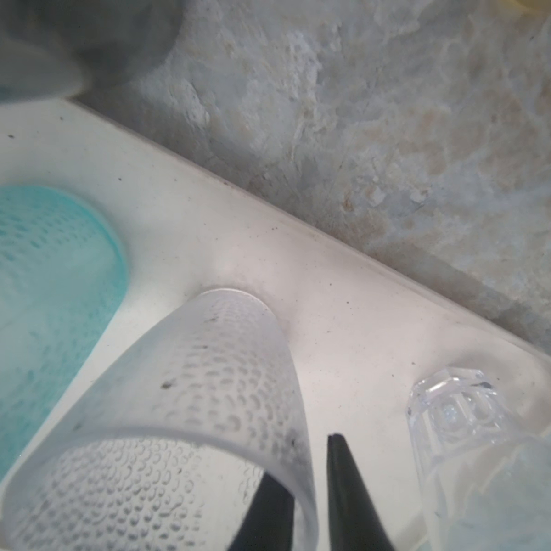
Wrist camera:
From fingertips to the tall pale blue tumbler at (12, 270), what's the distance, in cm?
9.6cm
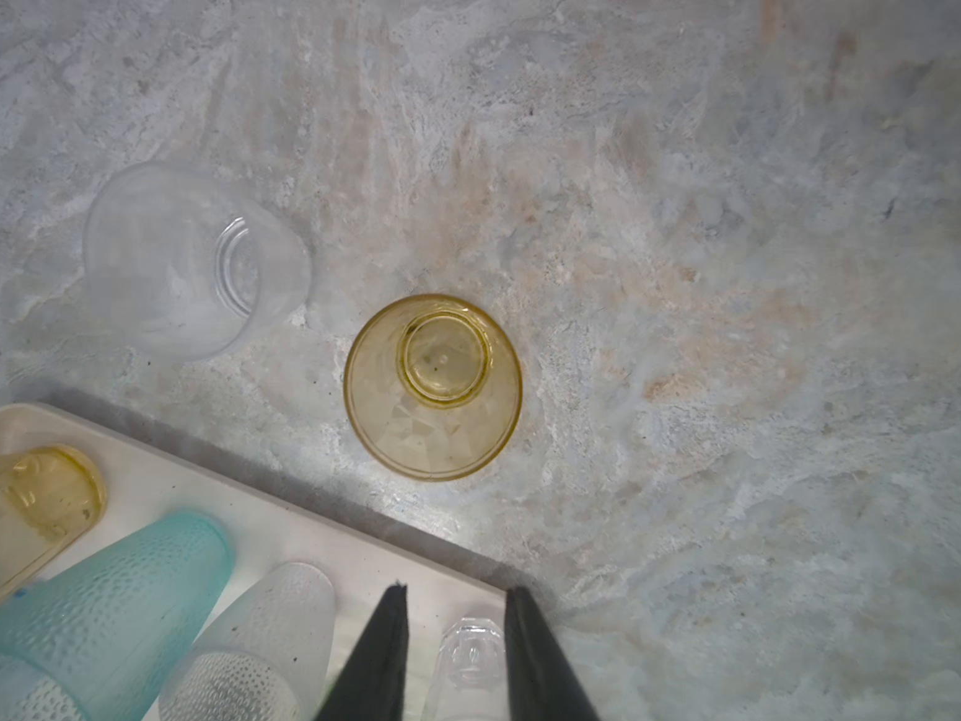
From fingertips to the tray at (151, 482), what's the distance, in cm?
27.0cm
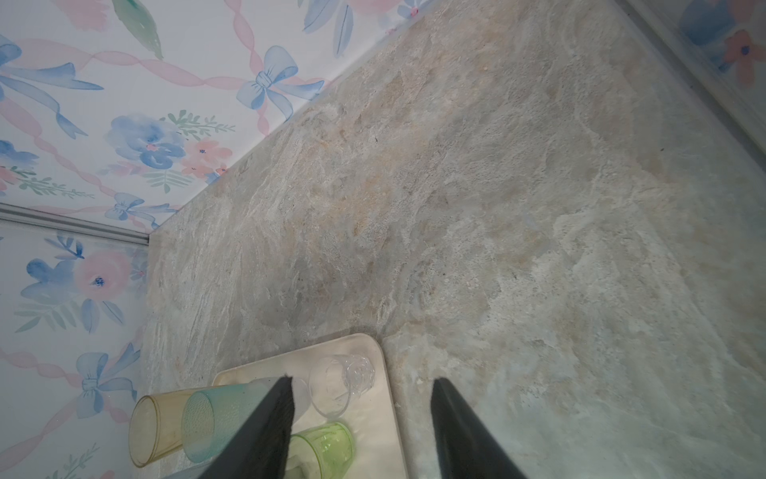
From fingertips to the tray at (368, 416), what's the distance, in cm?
32.0cm
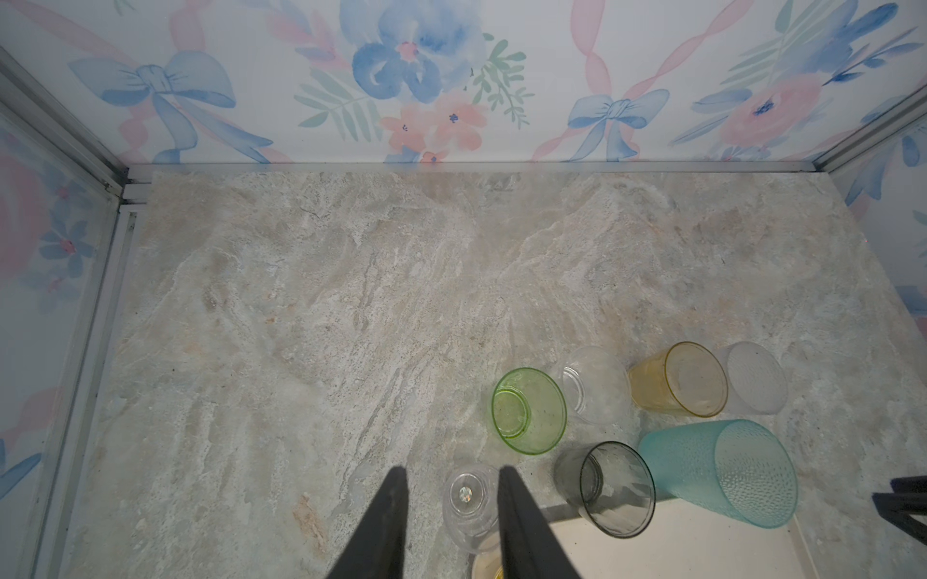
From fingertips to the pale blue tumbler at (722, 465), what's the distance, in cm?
30.8cm
